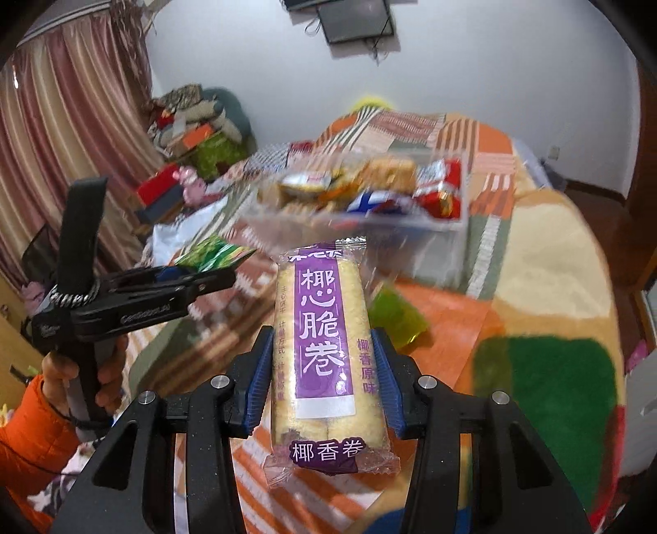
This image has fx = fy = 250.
camera to the spot at [256, 389] distance pls
Round it.
Answer: 8 cm.
Tell me the distance from the viewpoint to the spot at [479, 387]. Round it.
Answer: 14 cm.
Give the 3D distance separating the spot at [479, 387] and the spot at [488, 178]. Round it.
Answer: 47 cm.
how far is it the spot at [185, 153] to the spot at [129, 207]
Round it.
Answer: 56 cm.
Tell me the distance from the viewpoint to the spot at [488, 178]. Round it.
Answer: 43 cm.
Tell me the distance from the viewpoint to the spot at [228, 153]. Round it.
Answer: 154 cm.
Which is the closer of the two, the spot at [513, 119] or the spot at [129, 207]?
Answer: The spot at [513, 119].
